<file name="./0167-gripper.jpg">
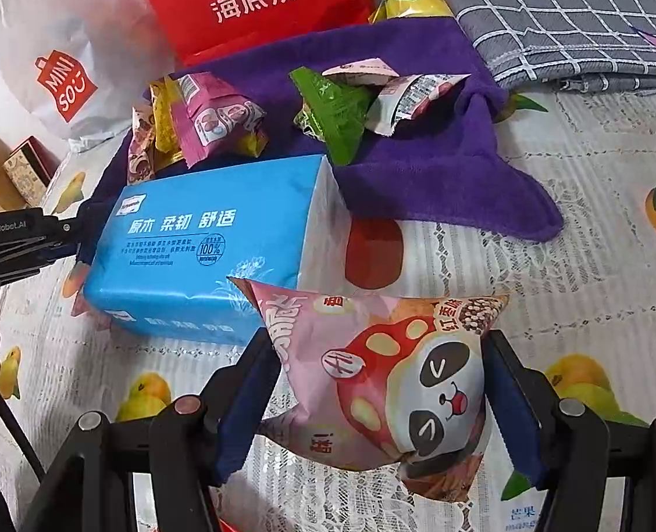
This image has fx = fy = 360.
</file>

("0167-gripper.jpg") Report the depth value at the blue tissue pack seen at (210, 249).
approximately 163 mm
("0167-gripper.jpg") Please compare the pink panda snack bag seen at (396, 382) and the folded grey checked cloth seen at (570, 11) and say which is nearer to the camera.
the pink panda snack bag
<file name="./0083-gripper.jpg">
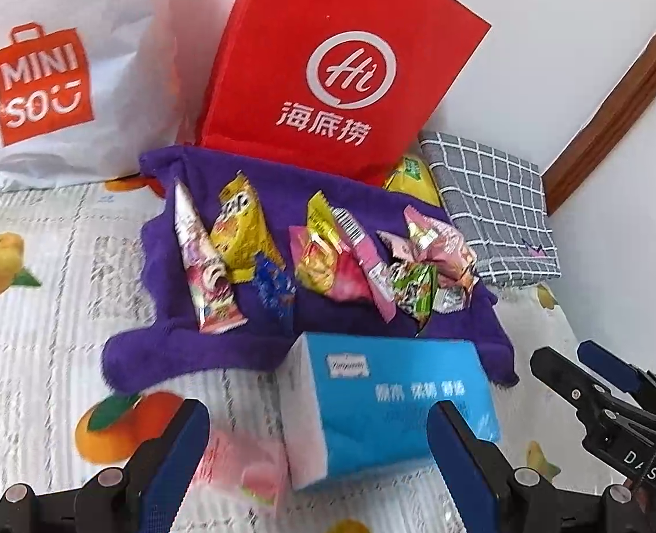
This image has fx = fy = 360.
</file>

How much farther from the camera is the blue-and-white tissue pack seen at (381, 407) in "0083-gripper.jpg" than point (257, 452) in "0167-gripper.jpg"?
26 mm
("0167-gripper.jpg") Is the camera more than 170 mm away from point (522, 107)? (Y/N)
Y
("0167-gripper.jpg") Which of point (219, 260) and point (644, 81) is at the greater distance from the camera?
point (644, 81)
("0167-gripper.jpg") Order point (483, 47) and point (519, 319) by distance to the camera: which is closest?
point (519, 319)
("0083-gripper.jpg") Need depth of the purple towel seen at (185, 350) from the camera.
approximately 195 mm
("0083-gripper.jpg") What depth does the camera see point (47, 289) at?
approximately 202 mm
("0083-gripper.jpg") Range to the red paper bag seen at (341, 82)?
approximately 305 mm
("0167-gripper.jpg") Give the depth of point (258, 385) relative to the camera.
approximately 97 mm
